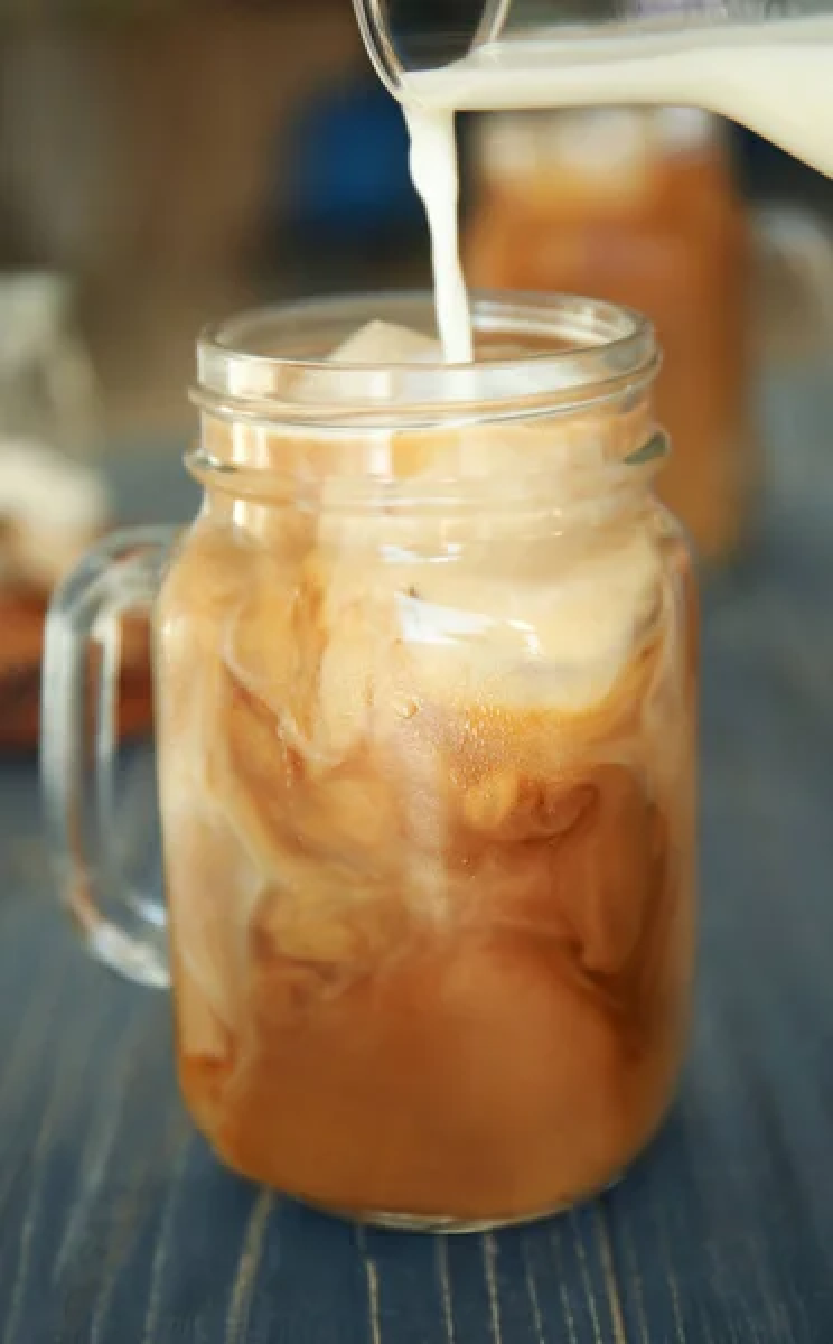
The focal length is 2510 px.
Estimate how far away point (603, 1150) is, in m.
0.394
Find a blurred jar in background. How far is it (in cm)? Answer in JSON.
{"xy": [643, 260], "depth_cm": 67.6}
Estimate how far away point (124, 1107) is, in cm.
42.9
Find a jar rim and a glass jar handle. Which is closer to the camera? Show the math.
Jar rim: pixel (422, 390), depth ≈ 37.6 cm
Glass jar handle: pixel (95, 751), depth ≈ 45.9 cm
Comparison: 37.6 < 45.9
Answer: jar rim
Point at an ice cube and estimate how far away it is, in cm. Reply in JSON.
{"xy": [386, 346], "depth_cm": 40.0}
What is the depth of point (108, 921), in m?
0.440
